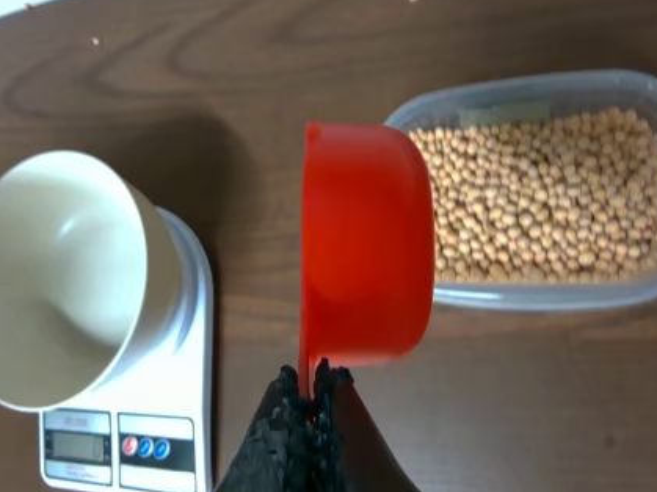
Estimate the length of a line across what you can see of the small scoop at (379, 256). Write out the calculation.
True size ≈ 2.6 cm
Endpoints: (303, 255), (433, 258)
Apparent size = √((433 − 303)² + (258 − 255)²) = 130 px
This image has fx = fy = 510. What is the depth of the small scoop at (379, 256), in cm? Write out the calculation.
Distance = focal length × true size ÷ apparent size = 510 × 2.6 ÷ 130 = 10.2 cm
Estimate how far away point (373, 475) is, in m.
0.06
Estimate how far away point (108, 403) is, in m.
0.39
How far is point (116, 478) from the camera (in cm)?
37.8
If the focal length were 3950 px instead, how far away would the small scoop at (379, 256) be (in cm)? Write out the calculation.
Distance = focal length × true size ÷ apparent size = 3950 × 2.6 ÷ 130 = 79.0 cm
